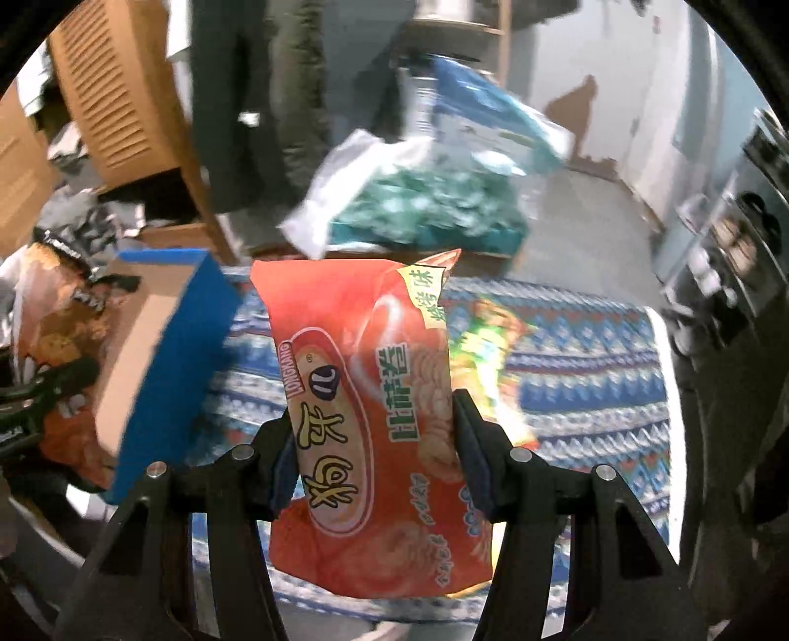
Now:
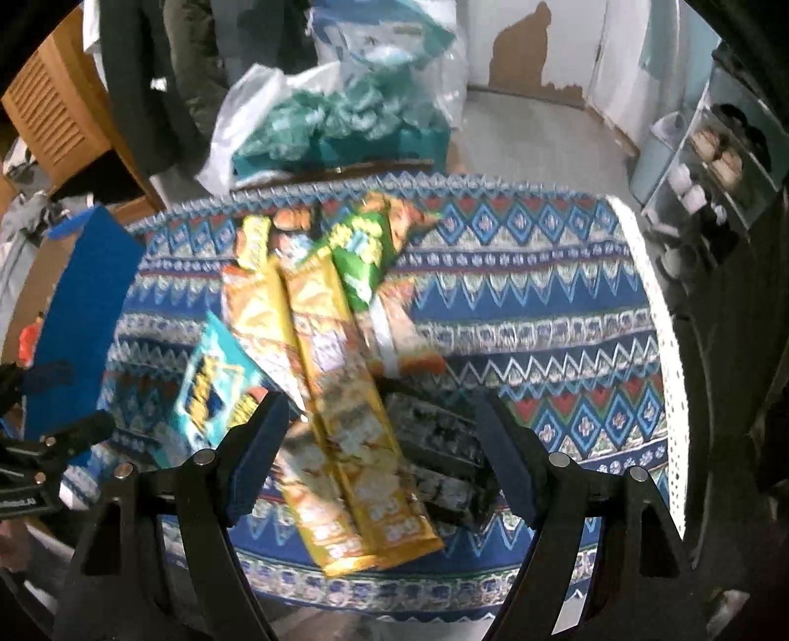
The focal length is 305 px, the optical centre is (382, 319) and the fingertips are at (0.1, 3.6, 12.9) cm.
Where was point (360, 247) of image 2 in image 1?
[487, 354]
